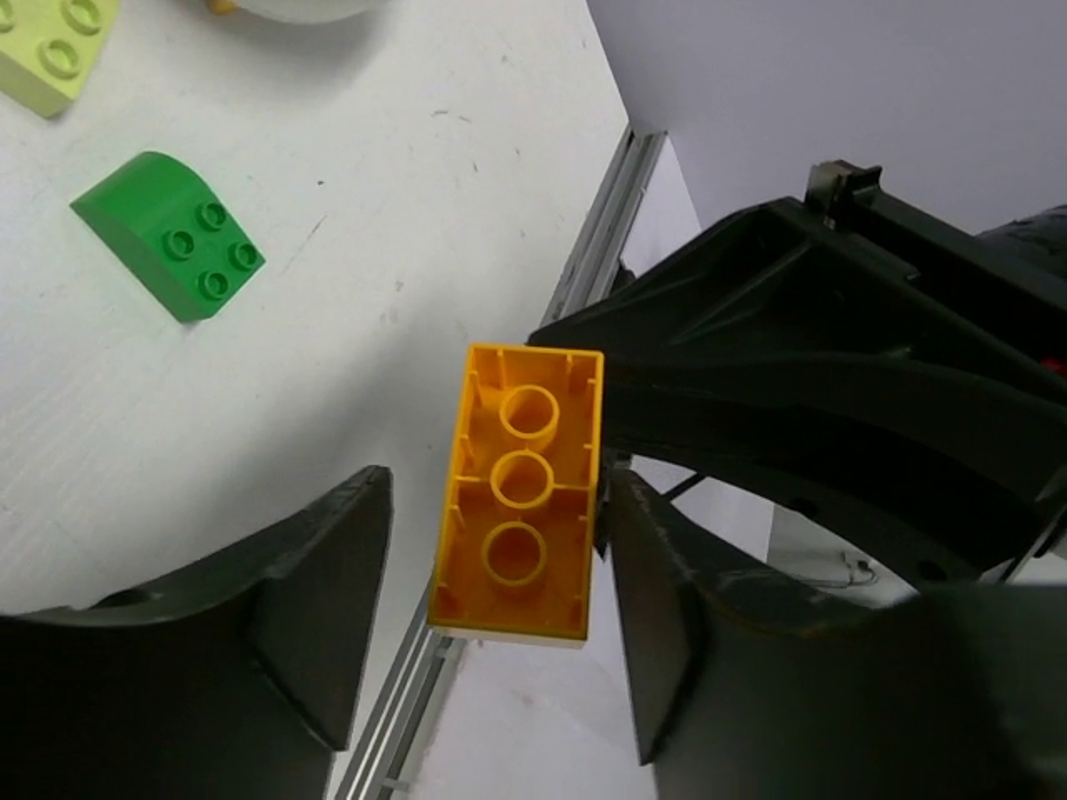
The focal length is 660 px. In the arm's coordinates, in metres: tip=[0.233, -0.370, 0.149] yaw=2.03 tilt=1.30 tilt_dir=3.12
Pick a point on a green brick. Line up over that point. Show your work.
Green brick: at (154, 212)
Where the gripper would land: (497, 479)
Gap right in the picture ≈ -0.024 m
Gap up in the picture ≈ 0.083 m
Picture right, in the arm's axes = (cos(yaw), sin(yaw)) = (cos(2.03), sin(2.03)) = (-0.443, 0.896)
Picture up, in the arm's axes = (-sin(yaw), cos(yaw)) = (-0.896, -0.443)
Move = gap right × picture right + gap up × picture up = -0.024 × (-0.443, 0.896) + 0.083 × (-0.896, -0.443) = (-0.064, -0.058) m
New position = tip + move = (0.233, -0.370) + (-0.064, -0.058) = (0.169, -0.428) m
Distance to move = √((-0.064)² + (-0.058)²) = 0.086 m
Lined up to begin with (within 0.02 m)? 0.086 ≥ 0.02, so no
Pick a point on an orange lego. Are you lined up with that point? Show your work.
Orange lego: at (520, 499)
Where the gripper would land: (497, 479)
Gap right in the picture ≈ 0.002 m
Gap up in the picture ≈ -0.004 m
Picture right, in the arm's axes = (cos(yaw), sin(yaw)) = (cos(2.03), sin(2.03)) = (-0.443, 0.896)
Picture up, in the arm's axes = (-sin(yaw), cos(yaw)) = (-0.896, -0.443)
Move = gap right × picture right + gap up × picture up = 0.002 × (-0.443, 0.896) + (-0.004) × (-0.896, -0.443) = (0.003, 0.004) m
New position = tip + move = (0.233, -0.370) + (0.003, 0.004) = (0.236, -0.366) m
Distance to move = √(0.003² + 0.004²) = 0.005 m
Lined up (within 0.02 m)? 0.005 < 0.02, so yes
